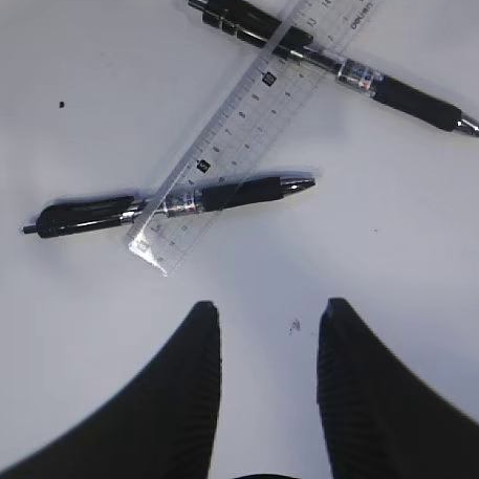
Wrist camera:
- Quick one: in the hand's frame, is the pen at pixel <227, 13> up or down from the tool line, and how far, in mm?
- up: 57 millimeters
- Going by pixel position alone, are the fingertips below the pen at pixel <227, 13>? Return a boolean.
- true
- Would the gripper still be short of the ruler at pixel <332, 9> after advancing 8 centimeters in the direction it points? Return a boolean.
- true
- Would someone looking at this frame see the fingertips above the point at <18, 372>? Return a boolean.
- true
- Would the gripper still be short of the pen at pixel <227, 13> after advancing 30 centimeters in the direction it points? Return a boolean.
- false
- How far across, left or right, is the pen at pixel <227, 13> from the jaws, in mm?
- left: 13 millimeters
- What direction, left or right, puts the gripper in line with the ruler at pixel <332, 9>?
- right
